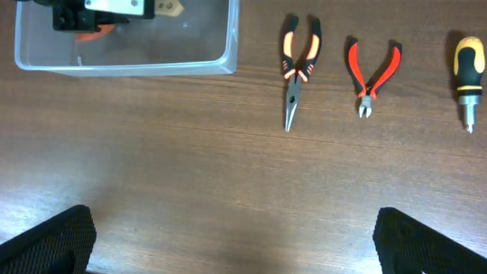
To reach the stubby yellow-black screwdriver at (469, 55), does the container at (185, 44) need to go left or right, judging by the image?

right

Would the gripper's fingertips be short of the stubby yellow-black screwdriver at (469, 55) after a 0.6 metres push forward?

no

